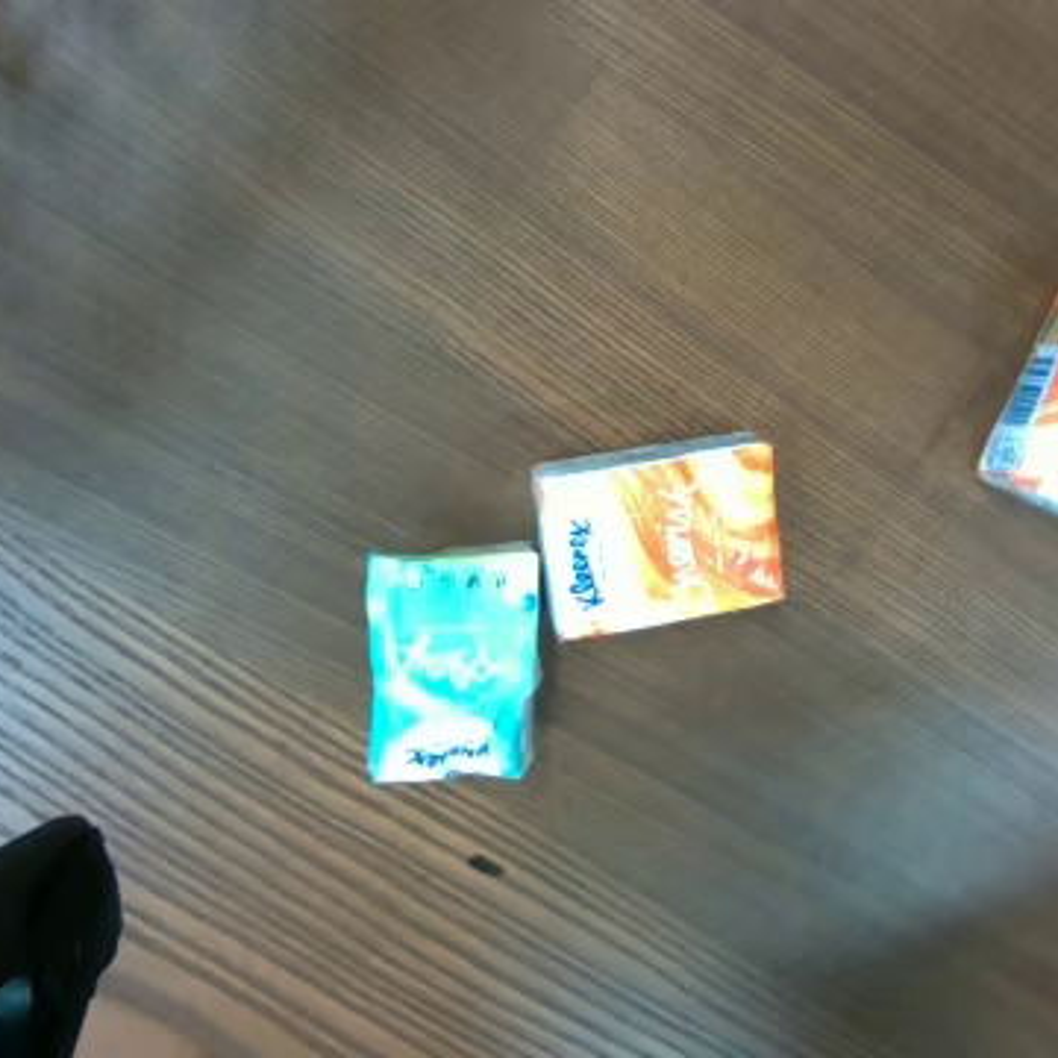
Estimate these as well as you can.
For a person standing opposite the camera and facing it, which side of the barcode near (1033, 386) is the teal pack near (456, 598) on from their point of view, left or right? right
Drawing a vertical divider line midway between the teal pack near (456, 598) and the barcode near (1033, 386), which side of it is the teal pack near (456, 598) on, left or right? left
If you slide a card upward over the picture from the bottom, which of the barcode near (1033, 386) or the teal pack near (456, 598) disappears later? the barcode
